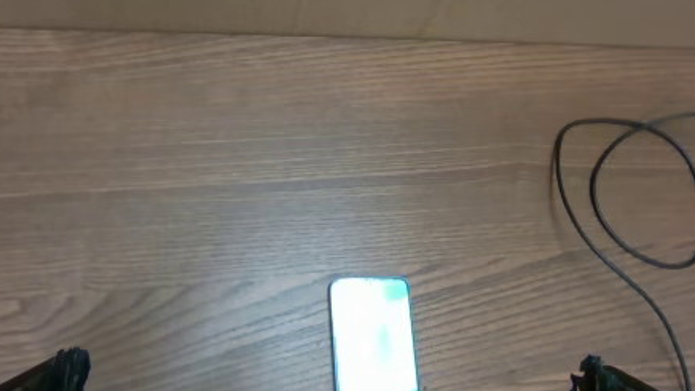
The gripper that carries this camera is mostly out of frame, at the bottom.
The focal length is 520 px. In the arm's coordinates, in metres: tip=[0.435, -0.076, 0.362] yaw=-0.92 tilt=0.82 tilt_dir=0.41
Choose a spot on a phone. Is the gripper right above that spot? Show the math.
Phone: pixel (372, 319)
Where the gripper would land: (221, 383)
Gap right in the image ≈ 0.129 m
Gap up in the image ≈ 0.057 m
Image right, in the arm's axes = (cos(yaw), sin(yaw)) = (cos(-0.92), sin(-0.92)) = (0.606, -0.796)
Image up, in the arm's axes = (-sin(yaw), cos(yaw)) = (0.796, 0.606)
Move = gap right · image right + gap up · image up = 0.129 · (0.606, -0.796) + 0.057 · (0.796, 0.606) = (0.124, -0.068) m
Goal = tip + move = (0.435, -0.076) + (0.124, -0.068) = (0.559, -0.144) m
Distance to move = √(0.124² + (-0.068)²) = 0.141 m
Lined up (within 0.02 m)? 0.141 ≥ 0.02, so no
